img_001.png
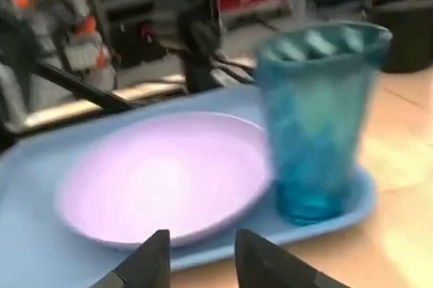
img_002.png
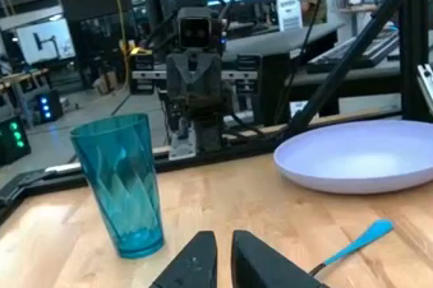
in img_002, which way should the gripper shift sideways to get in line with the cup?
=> left
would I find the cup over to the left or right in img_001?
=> right
